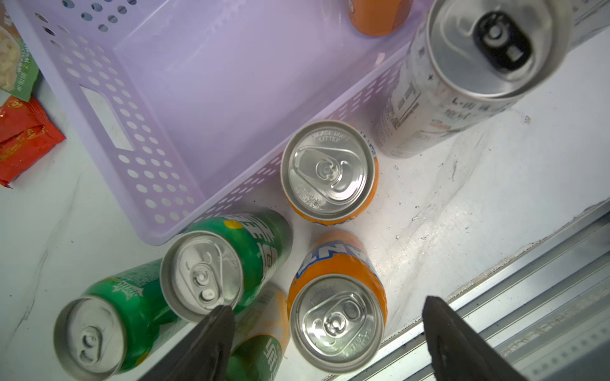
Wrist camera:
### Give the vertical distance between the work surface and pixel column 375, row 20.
2.2 cm.

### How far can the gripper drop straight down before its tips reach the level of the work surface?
14.0 cm.

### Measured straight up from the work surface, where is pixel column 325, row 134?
11.5 cm.

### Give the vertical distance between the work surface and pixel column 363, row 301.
11.6 cm.

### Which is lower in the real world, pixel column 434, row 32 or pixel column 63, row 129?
Pixel column 63, row 129.

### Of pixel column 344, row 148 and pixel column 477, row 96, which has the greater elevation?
Pixel column 477, row 96.

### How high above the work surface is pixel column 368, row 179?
11.2 cm.

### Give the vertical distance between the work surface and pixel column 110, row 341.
11.2 cm.

